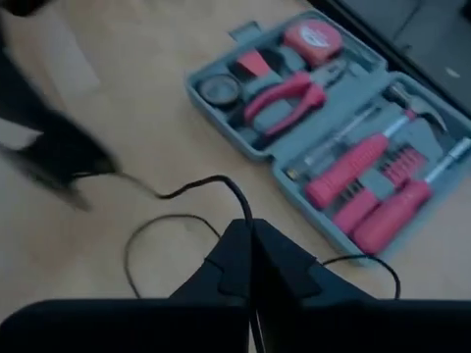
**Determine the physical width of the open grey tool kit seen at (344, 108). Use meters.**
0.265 m

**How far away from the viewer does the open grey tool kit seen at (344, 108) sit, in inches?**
12.7 in

